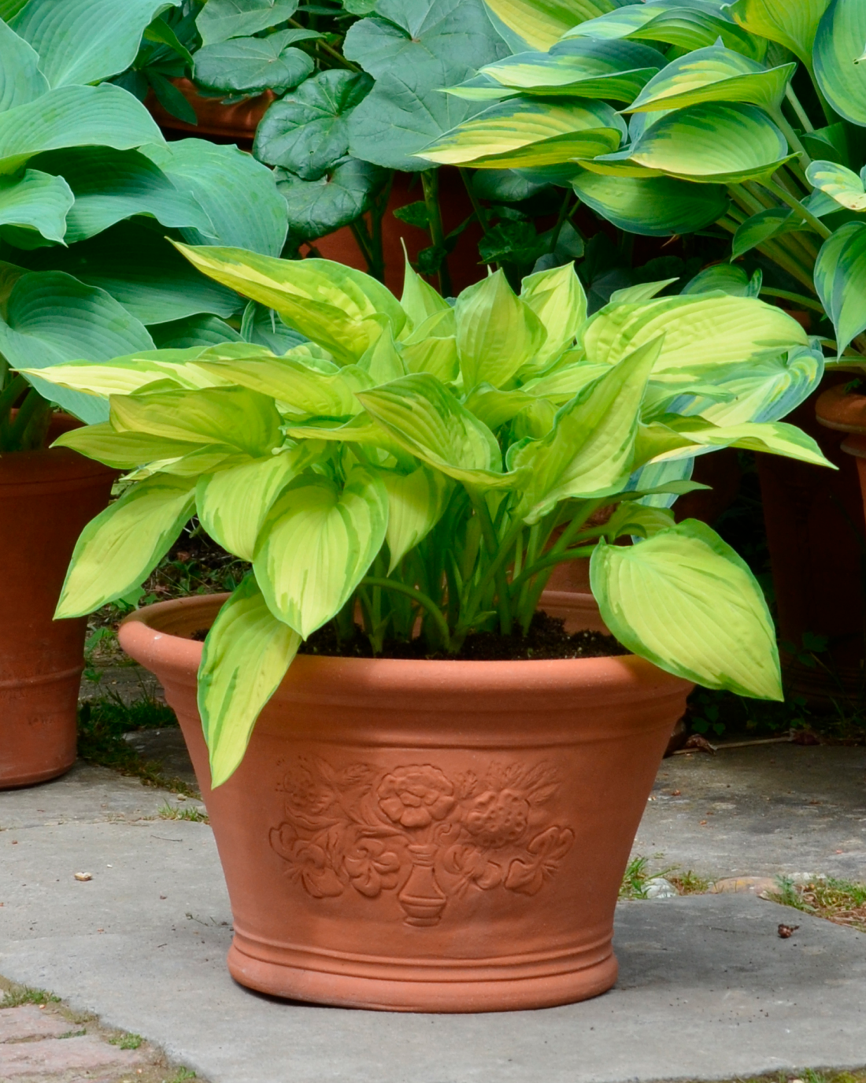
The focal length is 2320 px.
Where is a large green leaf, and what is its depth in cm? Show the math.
Location: (239, 675)
Opposite edges: (213, 785), (254, 580)
Size in pixels = √((254 - 213)² + (785 - 580)²) = 209 px
Physical size ≈ 14.4 cm
Depth = focal length · physical size / size in pixels = 2320 · 14.4 / 209 = 159.8 cm
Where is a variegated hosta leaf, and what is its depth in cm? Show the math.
Location: (309, 296)
Opposite edges: (176, 246), (400, 331)
Size in pixels = √((400 - 176)² + (331 - 246)²) = 240 px
Physical size ≈ 17.1 cm
Depth = focal length · physical size / size in pixels = 2320 · 17.1 / 240 = 165.3 cm
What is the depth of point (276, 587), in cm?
156.7
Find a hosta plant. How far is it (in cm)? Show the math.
Location: (444, 468)
Opposite edges: (60, 441), (817, 452)
Size in pixels = √((817 - 60)² + (452 - 441)²) = 757 px
Physical size ≈ 53.7 cm
Depth = focal length · physical size / size in pixels = 2320 · 53.7 / 757 = 164.6 cm
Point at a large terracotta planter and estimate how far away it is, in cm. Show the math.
Location: (427, 822)
Opposite edges: (207, 800), (631, 840)
Size in pixels = √((631 - 207)² + (840 - 800)²) = 426 px
Physical size ≈ 30.1 cm
Depth = focal length · physical size / size in pixels = 2320 · 30.1 / 426 = 163.9 cm
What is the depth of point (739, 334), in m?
1.725
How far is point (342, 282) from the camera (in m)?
1.682
